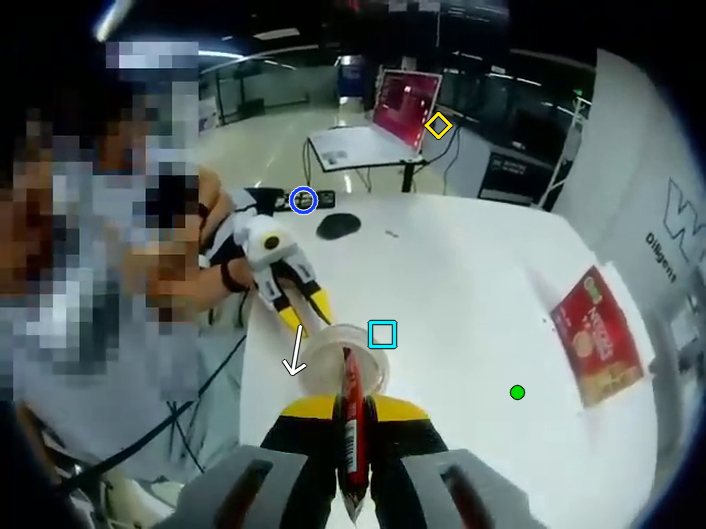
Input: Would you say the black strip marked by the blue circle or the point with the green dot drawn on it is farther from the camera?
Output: The black strip marked by the blue circle
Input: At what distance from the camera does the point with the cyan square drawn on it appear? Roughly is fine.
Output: 358 mm
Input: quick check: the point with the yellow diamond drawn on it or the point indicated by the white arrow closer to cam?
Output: The point indicated by the white arrow
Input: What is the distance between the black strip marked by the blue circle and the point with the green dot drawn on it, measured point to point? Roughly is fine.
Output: 644 mm
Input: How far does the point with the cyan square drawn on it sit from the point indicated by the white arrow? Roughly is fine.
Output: 149 mm
